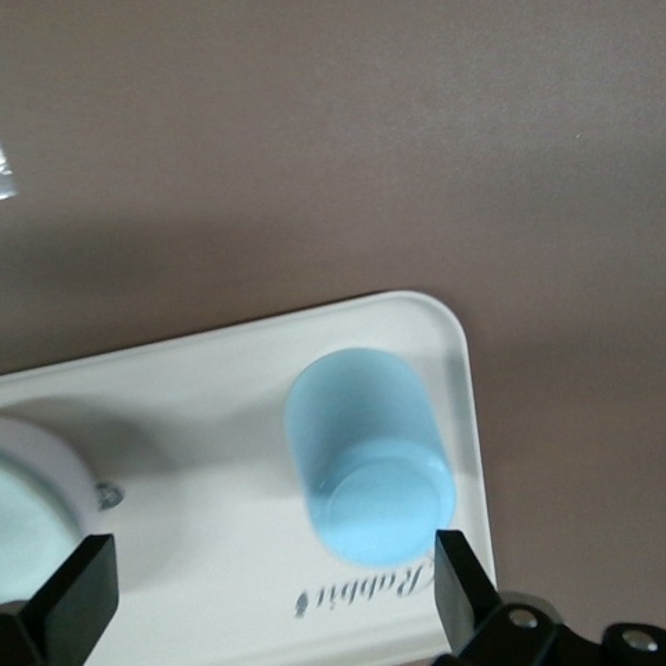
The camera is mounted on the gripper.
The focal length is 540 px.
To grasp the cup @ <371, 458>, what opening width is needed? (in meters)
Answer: Maybe 0.058 m.
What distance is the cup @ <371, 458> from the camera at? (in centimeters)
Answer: It's roughly 19.6 cm from the lens.
